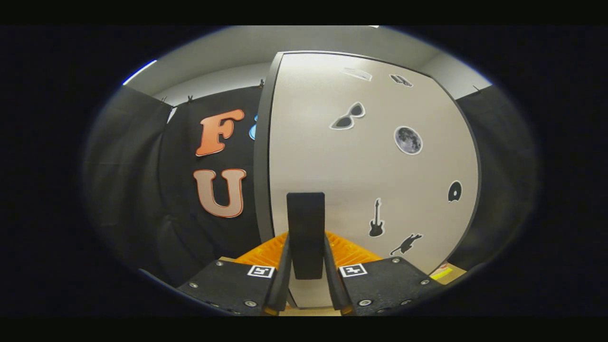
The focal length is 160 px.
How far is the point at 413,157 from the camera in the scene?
15.8cm

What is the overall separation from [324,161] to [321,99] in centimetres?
9.3

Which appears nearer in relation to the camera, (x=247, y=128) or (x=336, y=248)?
(x=336, y=248)

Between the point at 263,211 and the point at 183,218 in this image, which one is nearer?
the point at 263,211

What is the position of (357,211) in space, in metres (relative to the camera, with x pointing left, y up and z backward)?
(-0.058, -0.046, -0.155)

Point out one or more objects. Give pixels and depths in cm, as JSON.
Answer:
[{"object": "guitar", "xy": [375, 224], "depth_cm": 15.6}, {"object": "moon", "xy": [408, 140], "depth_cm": 16.1}, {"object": "cabinet door", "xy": [370, 171], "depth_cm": 15.7}]

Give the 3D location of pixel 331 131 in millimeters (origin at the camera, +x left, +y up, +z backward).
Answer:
(-30, 54, -160)

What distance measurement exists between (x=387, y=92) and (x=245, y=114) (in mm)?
637

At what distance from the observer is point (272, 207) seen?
0.151 metres

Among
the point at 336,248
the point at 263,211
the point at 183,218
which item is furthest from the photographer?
the point at 183,218

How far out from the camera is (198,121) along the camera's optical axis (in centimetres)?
62.7

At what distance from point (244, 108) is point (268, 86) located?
0.579 m

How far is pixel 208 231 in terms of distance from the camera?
62.8 cm

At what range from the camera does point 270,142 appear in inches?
6.15

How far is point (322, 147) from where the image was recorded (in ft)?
0.518

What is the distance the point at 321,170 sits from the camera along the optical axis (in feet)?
0.510

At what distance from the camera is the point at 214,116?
63.2cm

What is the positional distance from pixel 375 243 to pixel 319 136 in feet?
0.531
